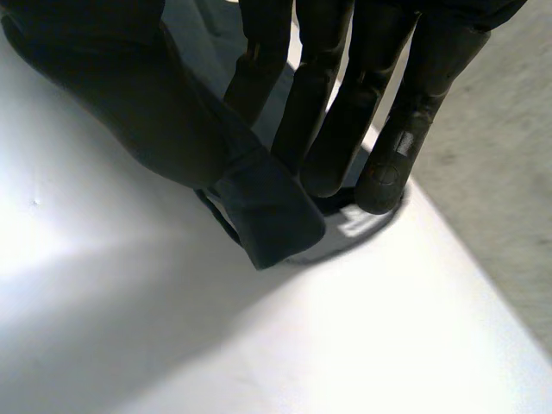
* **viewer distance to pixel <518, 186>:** 55.7cm
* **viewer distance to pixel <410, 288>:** 41.0cm
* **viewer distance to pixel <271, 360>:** 23.3cm
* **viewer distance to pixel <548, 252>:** 54.5cm
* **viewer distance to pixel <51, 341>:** 16.2cm
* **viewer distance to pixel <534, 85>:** 52.4cm
